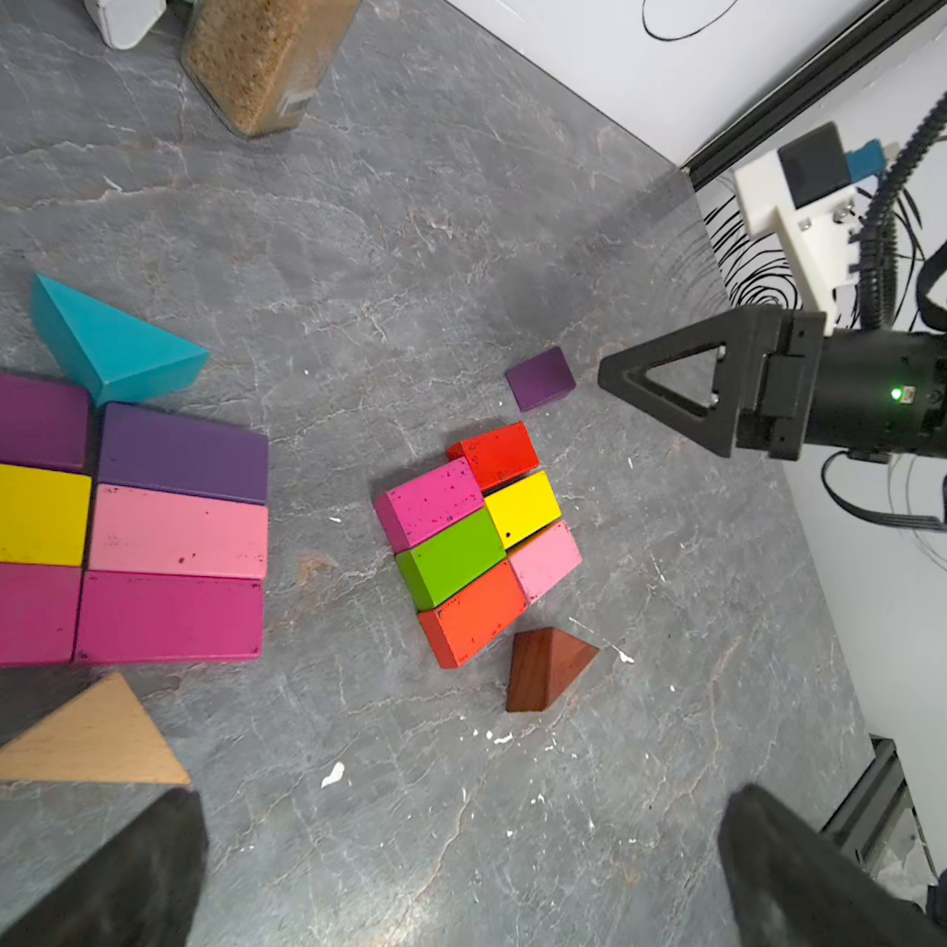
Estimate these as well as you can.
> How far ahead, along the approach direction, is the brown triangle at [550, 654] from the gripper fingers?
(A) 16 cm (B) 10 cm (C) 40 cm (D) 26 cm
(A) 16 cm
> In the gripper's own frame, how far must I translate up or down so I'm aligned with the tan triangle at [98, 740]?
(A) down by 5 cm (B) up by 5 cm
(A) down by 5 cm
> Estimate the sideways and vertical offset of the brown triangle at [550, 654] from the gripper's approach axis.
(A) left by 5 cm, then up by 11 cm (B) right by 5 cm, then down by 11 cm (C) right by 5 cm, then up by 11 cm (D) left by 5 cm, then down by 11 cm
(B) right by 5 cm, then down by 11 cm
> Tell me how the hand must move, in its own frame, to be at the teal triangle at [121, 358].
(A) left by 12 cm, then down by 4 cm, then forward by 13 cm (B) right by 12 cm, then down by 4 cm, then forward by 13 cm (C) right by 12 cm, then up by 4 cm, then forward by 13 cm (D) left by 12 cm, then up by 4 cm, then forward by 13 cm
(D) left by 12 cm, then up by 4 cm, then forward by 13 cm
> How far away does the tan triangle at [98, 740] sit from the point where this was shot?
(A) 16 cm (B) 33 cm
(A) 16 cm
